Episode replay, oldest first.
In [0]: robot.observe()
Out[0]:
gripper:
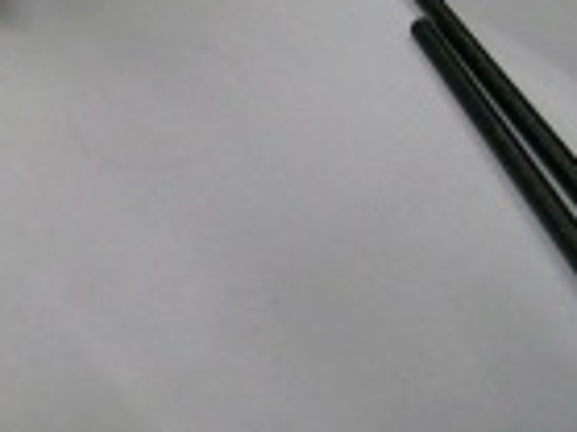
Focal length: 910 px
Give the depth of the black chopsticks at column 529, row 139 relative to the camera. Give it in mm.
185

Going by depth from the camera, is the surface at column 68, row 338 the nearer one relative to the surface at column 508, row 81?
Yes

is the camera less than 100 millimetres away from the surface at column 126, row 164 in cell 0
No

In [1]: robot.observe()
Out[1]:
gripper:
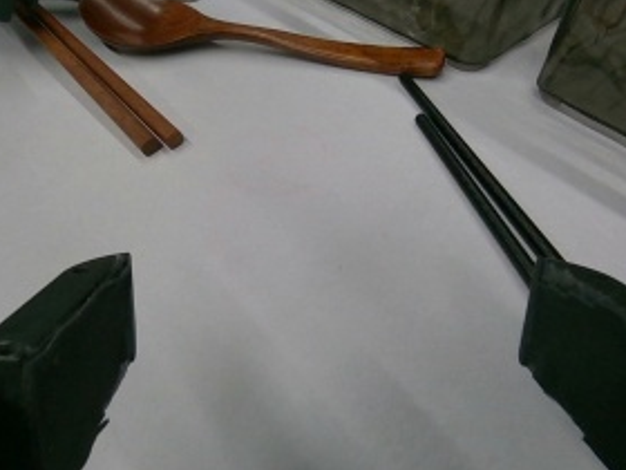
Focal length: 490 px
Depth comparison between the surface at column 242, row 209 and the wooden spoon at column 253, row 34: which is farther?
wooden spoon at column 253, row 34

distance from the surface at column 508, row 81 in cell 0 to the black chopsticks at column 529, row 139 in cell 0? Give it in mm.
15

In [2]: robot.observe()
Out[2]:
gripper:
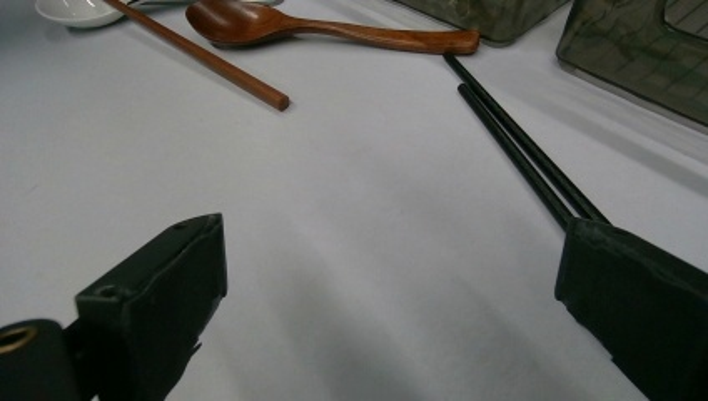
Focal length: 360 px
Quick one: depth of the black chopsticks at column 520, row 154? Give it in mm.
151

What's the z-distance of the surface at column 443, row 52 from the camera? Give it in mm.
197

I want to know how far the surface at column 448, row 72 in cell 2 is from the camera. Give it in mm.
189

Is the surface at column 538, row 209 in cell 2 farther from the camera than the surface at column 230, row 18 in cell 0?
No

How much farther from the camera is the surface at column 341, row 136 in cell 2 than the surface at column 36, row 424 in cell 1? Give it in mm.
115

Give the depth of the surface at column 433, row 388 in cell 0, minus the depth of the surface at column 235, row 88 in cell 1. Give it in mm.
-71

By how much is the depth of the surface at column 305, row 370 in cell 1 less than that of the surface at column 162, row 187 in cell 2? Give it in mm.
34

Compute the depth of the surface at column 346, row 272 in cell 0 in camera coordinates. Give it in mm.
164

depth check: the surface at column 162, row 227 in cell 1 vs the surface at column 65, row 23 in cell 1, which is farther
surface at column 65, row 23 in cell 1

